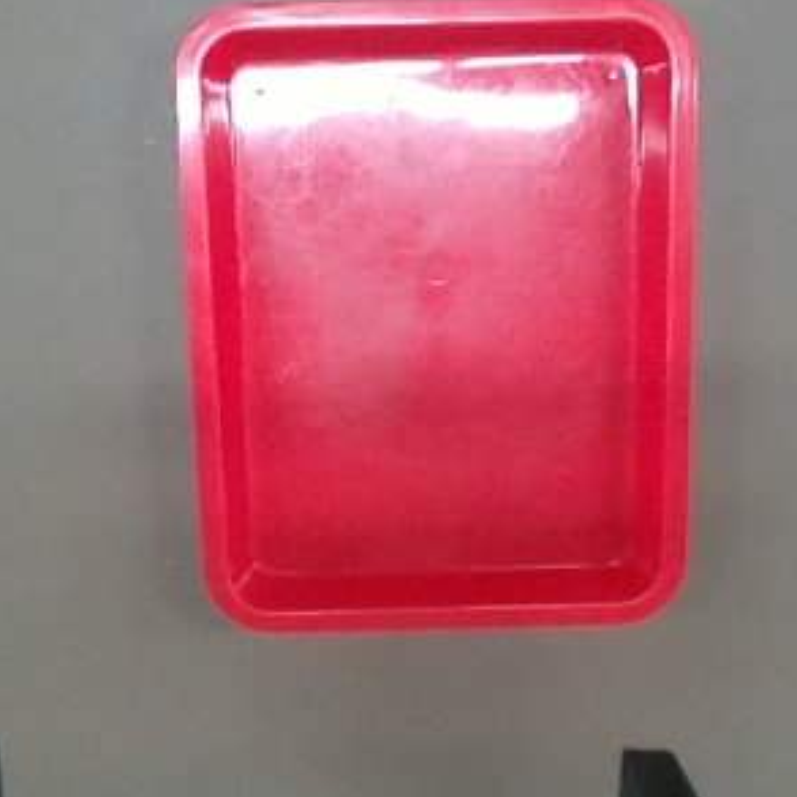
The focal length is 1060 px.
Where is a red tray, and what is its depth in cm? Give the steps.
Location: (442, 191)
Edges: (435, 2), (453, 627)
Size in the image = √((453 - 435)² + (627 - 2)²) = 625 px
Physical size ≈ 32.9 cm
Depth = focal length · physical size / size in the image = 1060 · 32.9 / 625 = 55.8 cm
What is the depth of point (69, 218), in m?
0.574
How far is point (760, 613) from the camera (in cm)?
61.0
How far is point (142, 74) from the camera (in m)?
0.560
